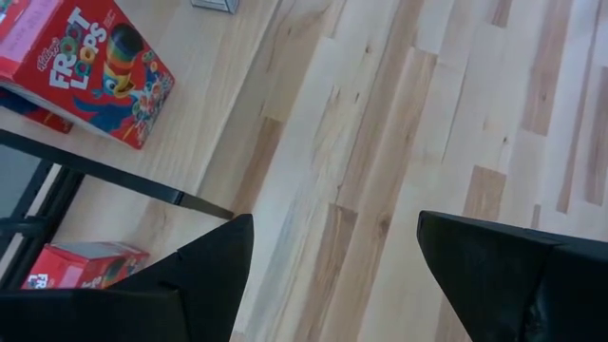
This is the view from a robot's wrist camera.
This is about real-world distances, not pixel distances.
Euclidean point (416, 37)–point (246, 111) - 28 centimeters
distance from camera to point (502, 308) - 7 centimeters
camera depth of point (416, 37) - 46 centimeters
point (575, 19) → point (352, 269) length - 51 centimeters
less depth (point (217, 257) vs point (352, 269)) - point (217, 257)
